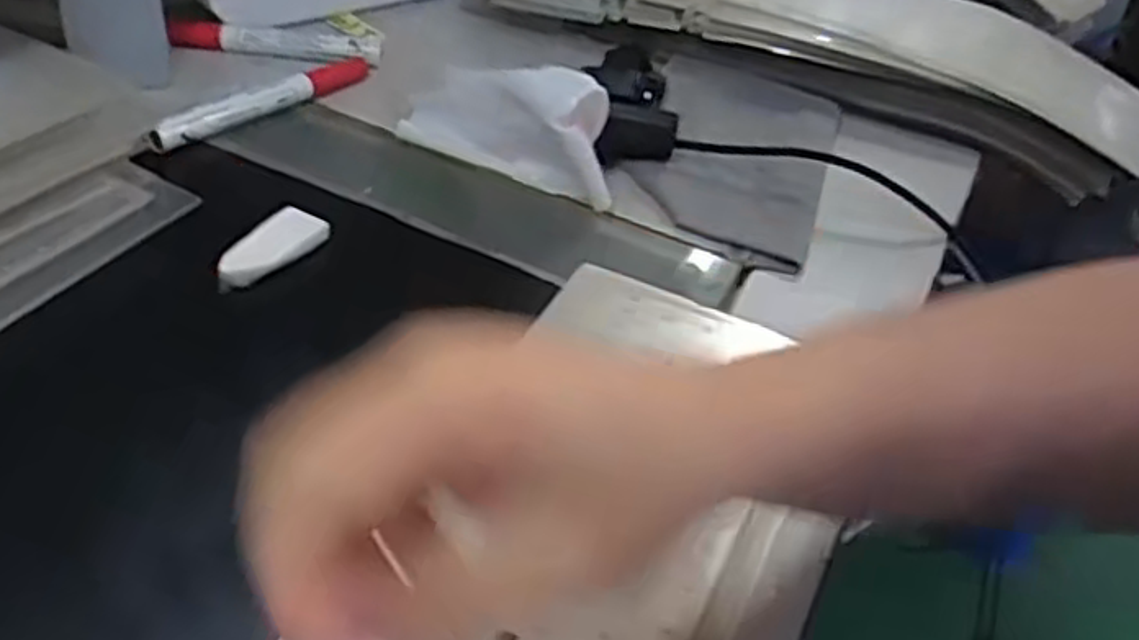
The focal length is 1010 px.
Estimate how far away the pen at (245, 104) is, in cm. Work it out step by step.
Edge pixels: (146, 141), (370, 66)
True size across the view ≈ 13.3 cm
Size in the image = √((370 - 146)² + (141 - 66)²) = 236 px
Depth = focal length · true size / size in the image = 1010 · 13.3 / 236 = 56.9 cm
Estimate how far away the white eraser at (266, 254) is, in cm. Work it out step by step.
Edge pixels: (219, 289), (324, 219)
True size across the view ≈ 5.8 cm
Size in the image = √((324 - 219)² + (289 - 219)²) = 126 px
Depth = focal length · true size / size in the image = 1010 · 5.8 / 126 = 46.5 cm
